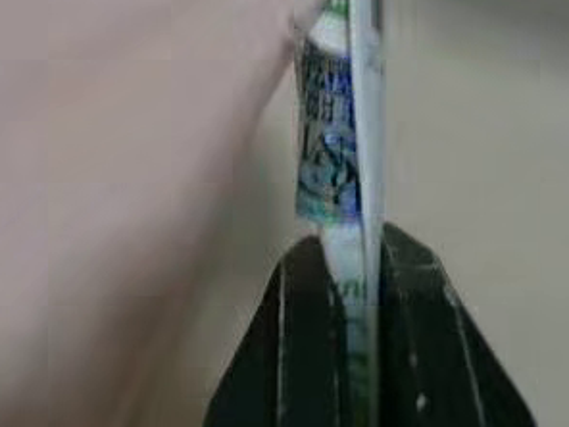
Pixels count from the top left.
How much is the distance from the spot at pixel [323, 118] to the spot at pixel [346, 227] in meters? ~0.017 m
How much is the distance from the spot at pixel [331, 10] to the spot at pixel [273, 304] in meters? ~0.046 m
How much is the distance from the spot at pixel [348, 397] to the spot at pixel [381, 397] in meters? ~0.008 m
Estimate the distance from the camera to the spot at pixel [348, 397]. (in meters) Approximately 0.076 m.
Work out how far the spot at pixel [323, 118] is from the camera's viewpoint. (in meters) Approximately 0.104 m.
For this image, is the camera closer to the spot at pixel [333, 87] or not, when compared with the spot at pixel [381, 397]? No.
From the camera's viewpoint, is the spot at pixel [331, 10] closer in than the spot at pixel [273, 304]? No.
